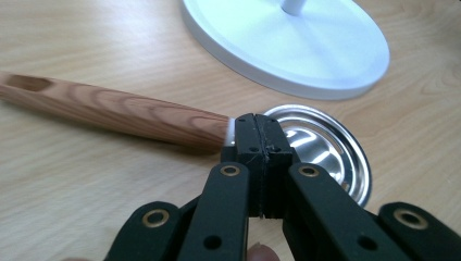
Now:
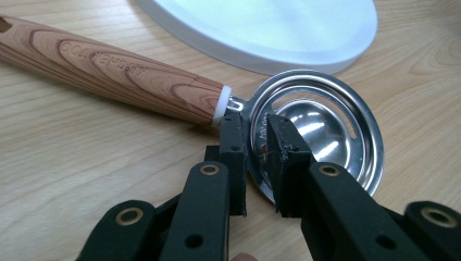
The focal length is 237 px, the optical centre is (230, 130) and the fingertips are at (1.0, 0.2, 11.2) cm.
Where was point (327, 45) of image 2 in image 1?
[351, 72]
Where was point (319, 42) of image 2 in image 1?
[344, 71]
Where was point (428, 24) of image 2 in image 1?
[432, 51]
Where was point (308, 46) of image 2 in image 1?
[335, 73]
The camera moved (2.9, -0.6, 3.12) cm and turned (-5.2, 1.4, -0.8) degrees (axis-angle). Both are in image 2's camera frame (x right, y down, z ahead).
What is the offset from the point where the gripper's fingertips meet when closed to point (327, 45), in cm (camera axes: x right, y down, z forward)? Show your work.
Match in image 1: (351, 72)
Lens distortion: small
Without the rotation = (351, 72) rotated by (5.2, -1.4, 0.8) degrees = (348, 51)
Shift in x = 348 − 327 = 21 px
Pixels from centre = 348 − 230 = 118 px
Depth = (focal length × move right − pixels from centre × move ahead) ÷ shift = (237 × 2.9 − 118 × 3.12) ÷ 21 = (687.3 − 368.16) ÷ 21 = 319.14 ÷ 21 = 15.2 cm
Right of the camera = (x − centre x) × depth ÷ focal length = (327 − 230) × 15.2 ÷ 237 = 6.2 cm
Down from the camera = (y − centre y) × depth ÷ focal length = (45 − 130) × 15.2 ÷ 237 = -5.5 cm
Offset = (right, down, depth) − fingertips = (6.2, -5.5, 15.2) − (1.0, 0.2, 11.2) = (5.2, -5.7, 4.0) cm
Between the fingers? no
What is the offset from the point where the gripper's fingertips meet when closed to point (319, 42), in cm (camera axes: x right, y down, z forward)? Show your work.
Match in image 1: (344, 71)
Lens distortion: small
Without the rotation = (344, 71) rotated by (5.2, -1.4, 0.8) degrees = (341, 50)
Shift in x = 341 − 319 = 22 px
Pixels from centre = 341 − 230 = 111 px
Depth = (focal length × move right − pixels from centre × move ahead) ÷ shift = (237 × 2.9 − 111 × 3.12) ÷ 22 = (687.3 − 346.32) ÷ 22 = 340.98 ÷ 22 = 15.5 cm
Right of the camera = (x − centre x) × depth ÷ focal length = (319 − 230) × 15.5 ÷ 237 = 5.8 cm
Down from the camera = (y − centre y) × depth ÷ focal length = (42 − 130) × 15.5 ÷ 237 = -5.8 cm
Offset = (right, down, depth) − fingertips = (5.8, -5.8, 15.5) − (1.0, 0.2, 11.2) = (4.8, -6.0, 4.3) cm
Between the fingers? no
